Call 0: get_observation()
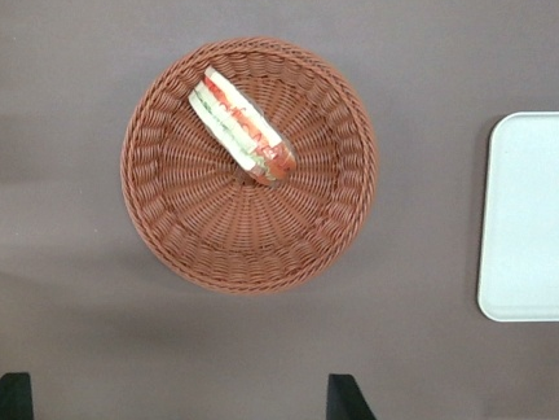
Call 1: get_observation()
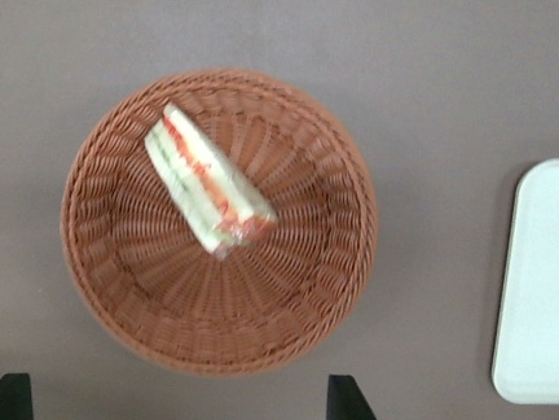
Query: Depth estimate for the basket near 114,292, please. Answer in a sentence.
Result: That's 50.6 cm.
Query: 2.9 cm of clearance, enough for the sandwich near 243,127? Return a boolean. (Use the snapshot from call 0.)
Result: false
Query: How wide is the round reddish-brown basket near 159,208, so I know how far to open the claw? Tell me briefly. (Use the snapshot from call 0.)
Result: About 29.2 cm across.
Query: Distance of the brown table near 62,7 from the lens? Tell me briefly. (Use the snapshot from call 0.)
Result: Close to 60.1 cm.
